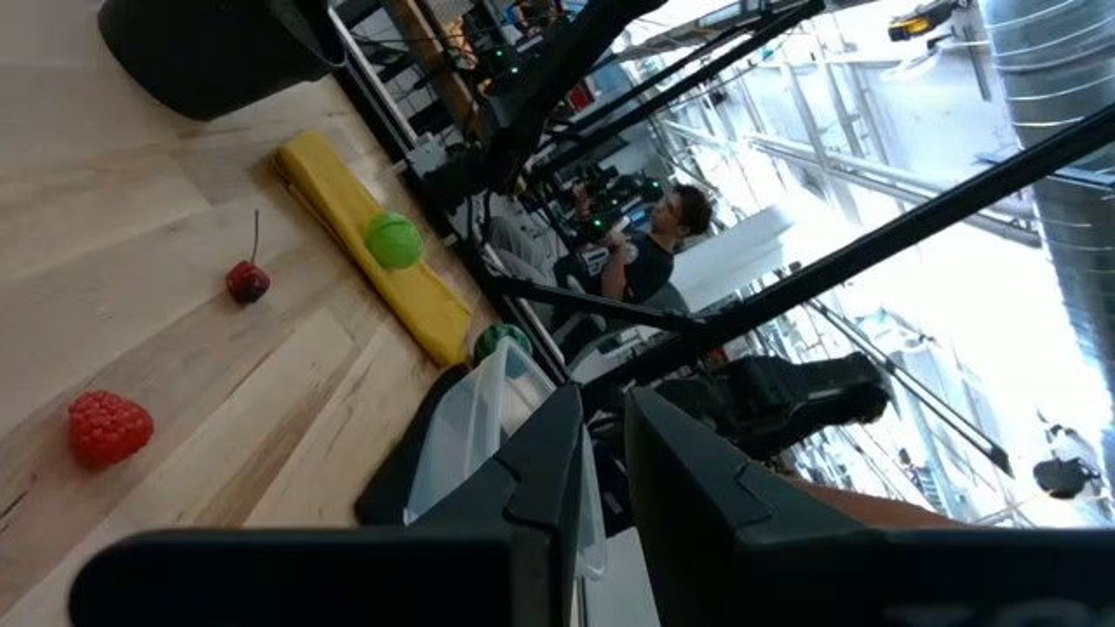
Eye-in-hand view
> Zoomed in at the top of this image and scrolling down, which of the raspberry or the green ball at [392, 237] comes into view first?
the green ball
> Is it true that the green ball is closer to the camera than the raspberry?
no
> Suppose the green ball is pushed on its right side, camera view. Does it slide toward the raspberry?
yes
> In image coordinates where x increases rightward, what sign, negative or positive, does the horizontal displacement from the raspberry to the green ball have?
positive
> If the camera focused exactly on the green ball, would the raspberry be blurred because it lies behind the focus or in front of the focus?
in front of the focus
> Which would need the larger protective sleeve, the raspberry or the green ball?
the green ball
